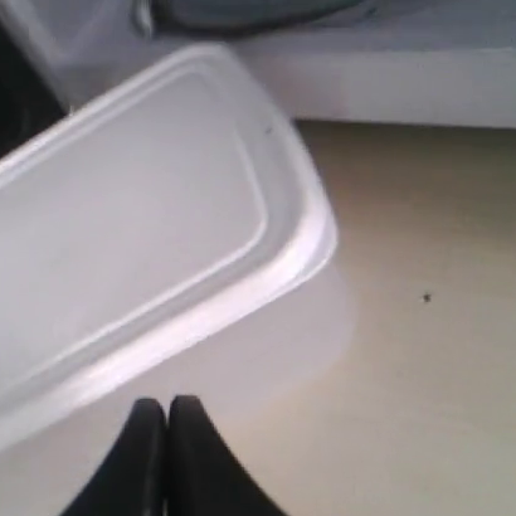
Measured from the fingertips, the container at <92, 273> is 3.4 in away.
